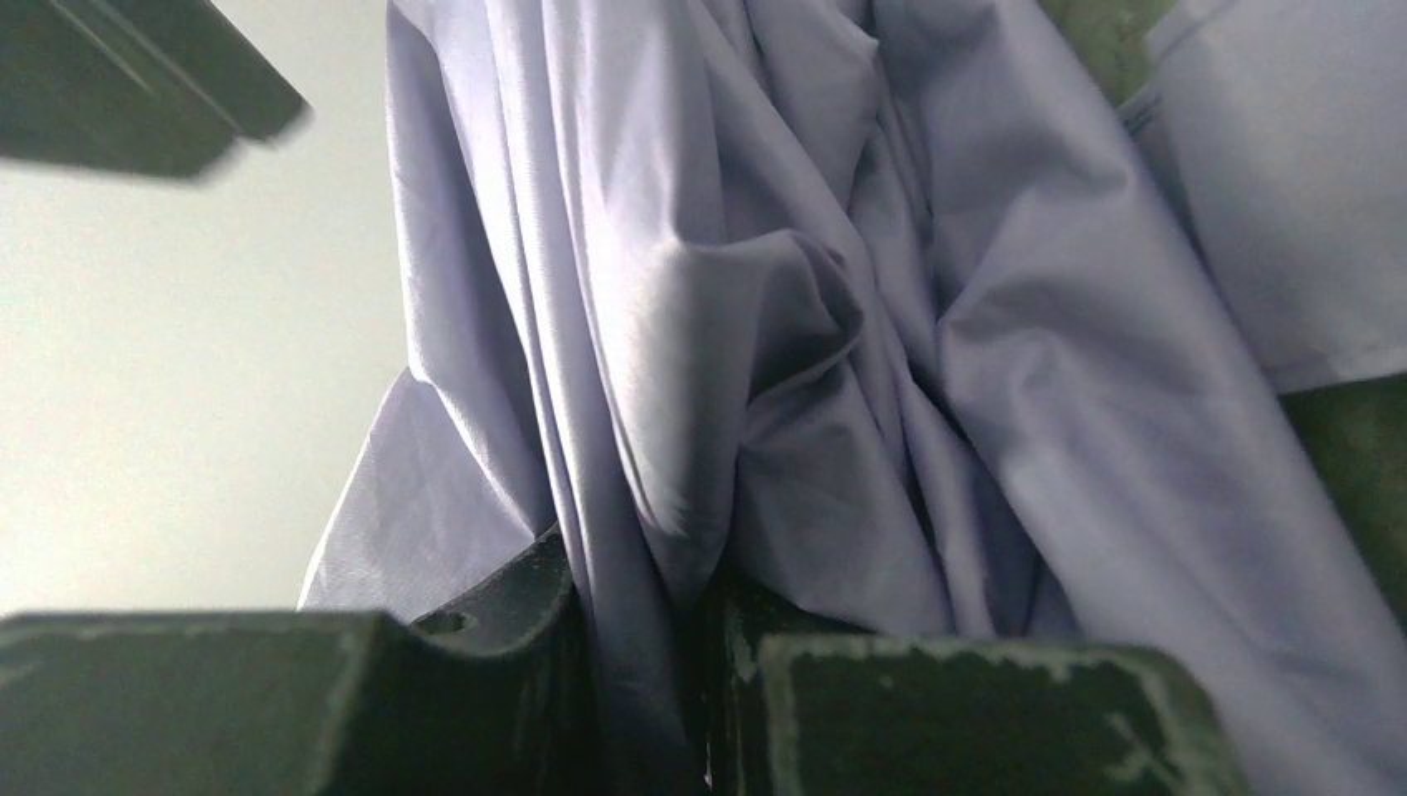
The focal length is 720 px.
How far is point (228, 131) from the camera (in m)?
0.12
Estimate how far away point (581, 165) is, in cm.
7.7
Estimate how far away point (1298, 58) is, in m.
0.06
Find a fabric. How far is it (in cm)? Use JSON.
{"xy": [828, 344], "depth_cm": 9.1}
